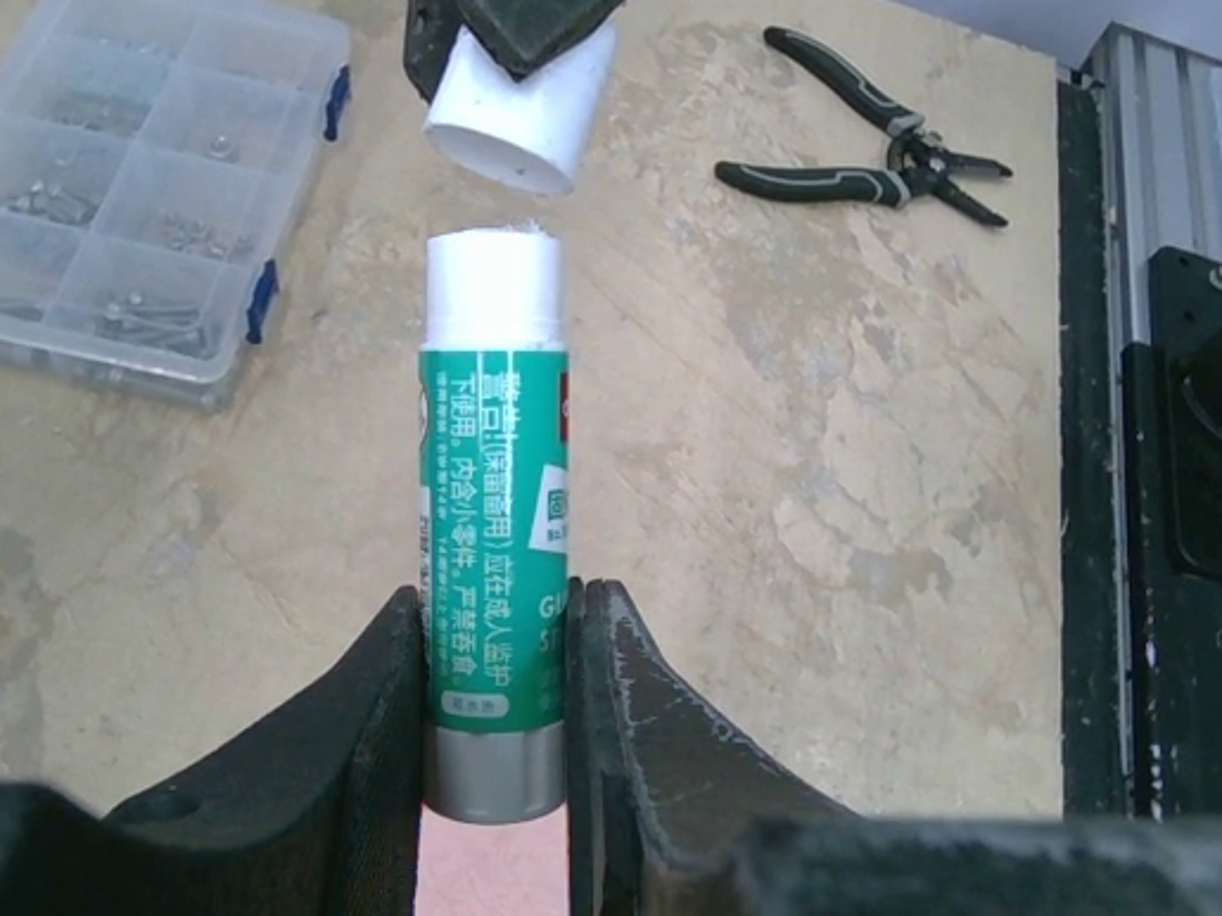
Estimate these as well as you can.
The physical width of the glue stick at column 492, row 364 comes out to 1.8 cm.
The longest measurement of the glue stick at column 492, row 364 is around 7.3 cm.
